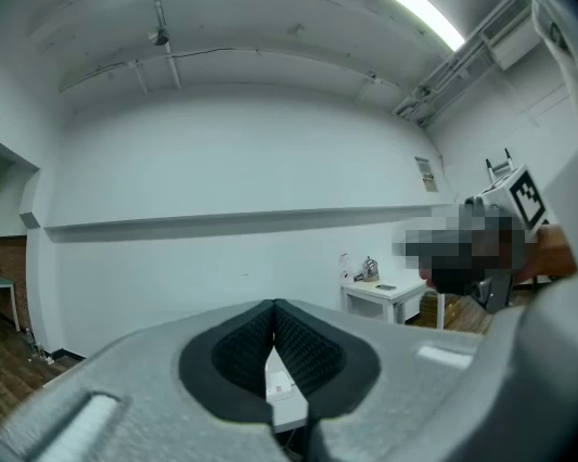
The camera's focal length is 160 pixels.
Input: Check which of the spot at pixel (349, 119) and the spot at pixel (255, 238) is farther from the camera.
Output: The spot at pixel (349, 119)
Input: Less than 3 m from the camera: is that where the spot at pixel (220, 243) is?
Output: Yes
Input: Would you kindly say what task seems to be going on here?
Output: Someone seems to be holding up a device with a black-and-white square marker on it, though the exact task isn't clear.
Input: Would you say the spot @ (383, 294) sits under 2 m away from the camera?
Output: Yes
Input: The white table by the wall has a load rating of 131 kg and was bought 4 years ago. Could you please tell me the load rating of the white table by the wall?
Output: The white table by the wall has a load rating of 131 kg.
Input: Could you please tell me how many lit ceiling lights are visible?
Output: There is one lit ceiling light visible.
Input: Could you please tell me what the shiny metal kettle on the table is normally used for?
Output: A kettle is normally used for boiling or pouring hot water.
